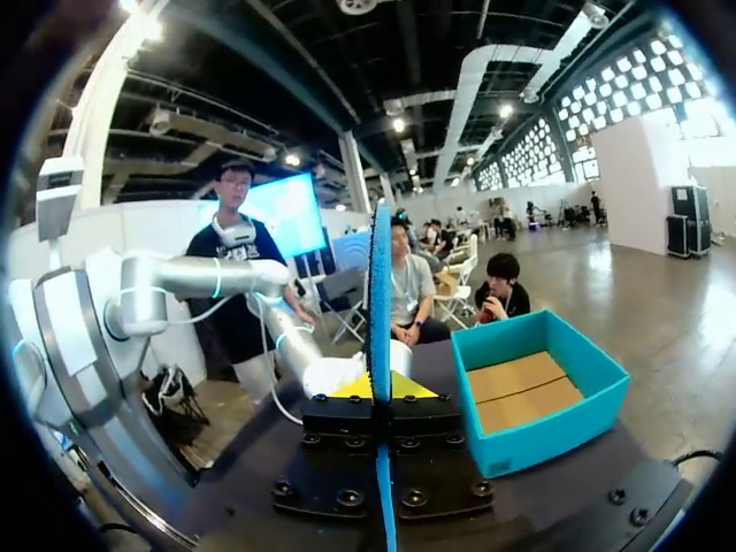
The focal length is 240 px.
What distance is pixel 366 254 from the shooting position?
332.1 centimetres

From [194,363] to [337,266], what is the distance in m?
2.46

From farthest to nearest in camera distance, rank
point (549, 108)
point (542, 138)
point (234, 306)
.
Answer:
point (542, 138)
point (549, 108)
point (234, 306)

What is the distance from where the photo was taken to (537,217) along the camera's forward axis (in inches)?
251.19

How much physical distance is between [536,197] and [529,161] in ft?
4.04

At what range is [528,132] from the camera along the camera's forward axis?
18.707ft

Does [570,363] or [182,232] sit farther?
[182,232]

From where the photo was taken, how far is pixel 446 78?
407.8 centimetres

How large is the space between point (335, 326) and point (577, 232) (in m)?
6.74

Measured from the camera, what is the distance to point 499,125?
581.2 centimetres

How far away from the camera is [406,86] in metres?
4.58

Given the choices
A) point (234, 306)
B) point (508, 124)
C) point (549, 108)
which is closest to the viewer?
point (234, 306)

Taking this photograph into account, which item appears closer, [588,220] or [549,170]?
[588,220]

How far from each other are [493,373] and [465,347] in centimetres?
11.4

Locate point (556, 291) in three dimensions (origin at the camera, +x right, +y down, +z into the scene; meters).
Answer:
(2.397, 0.125, 2.769)

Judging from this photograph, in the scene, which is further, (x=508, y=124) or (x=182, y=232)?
(x=508, y=124)

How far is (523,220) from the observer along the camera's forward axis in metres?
6.77

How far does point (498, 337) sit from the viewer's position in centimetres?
60.9

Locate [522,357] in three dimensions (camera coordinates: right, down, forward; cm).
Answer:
(41.0, 22.1, 61.0)

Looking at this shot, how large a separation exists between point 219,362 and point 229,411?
90.9 centimetres

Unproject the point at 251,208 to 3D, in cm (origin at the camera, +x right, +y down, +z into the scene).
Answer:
(-107.2, -59.5, 167.9)

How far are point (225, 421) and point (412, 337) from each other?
188.5 centimetres

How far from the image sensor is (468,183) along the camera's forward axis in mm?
7513
